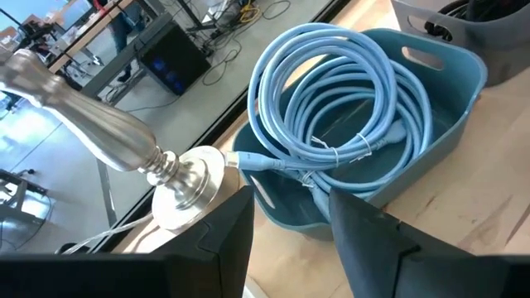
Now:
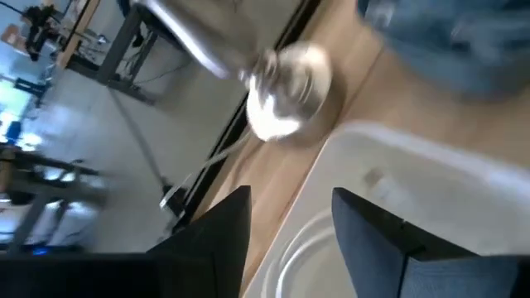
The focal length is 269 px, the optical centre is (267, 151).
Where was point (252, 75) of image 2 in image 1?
[151, 173]
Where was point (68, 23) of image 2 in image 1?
[62, 44]
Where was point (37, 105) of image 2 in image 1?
[8, 107]
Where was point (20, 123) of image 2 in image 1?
out of view
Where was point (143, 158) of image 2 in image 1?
[99, 186]
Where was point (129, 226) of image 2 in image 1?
hidden
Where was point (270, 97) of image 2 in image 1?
[168, 190]
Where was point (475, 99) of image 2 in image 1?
[316, 236]
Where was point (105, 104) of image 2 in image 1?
hidden
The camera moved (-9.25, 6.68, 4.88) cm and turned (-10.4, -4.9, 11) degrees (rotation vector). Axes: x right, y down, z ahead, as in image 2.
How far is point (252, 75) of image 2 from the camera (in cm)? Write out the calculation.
In image 1: (151, 173)
Lens distortion: small
Without the rotation = (151, 173) rotated by (10.4, 4.9, -11) degrees = (179, 143)
Parallax in x = 179 - 252 = -73 px
Pixels from centre = 179 - 267 = -88 px
Depth = (focal length × move right - pixels from centre × move ahead) / parallax = (269 × (-9.25) - (-88) × 4.88) / (-73) = (-2488.25 - (-429.44)) / (-73) = -2058.81 / (-73) = 28.2 cm
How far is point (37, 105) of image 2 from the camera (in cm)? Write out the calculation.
In image 1: (8, 107)
Lens distortion: small
Without the rotation = (8, 107) rotated by (10.4, 4.9, -11) degrees = (35, 107)
Parallax in x = 35 - 37 = -2 px, too small to triangulate
Depth by eye ≈ 435.5 cm
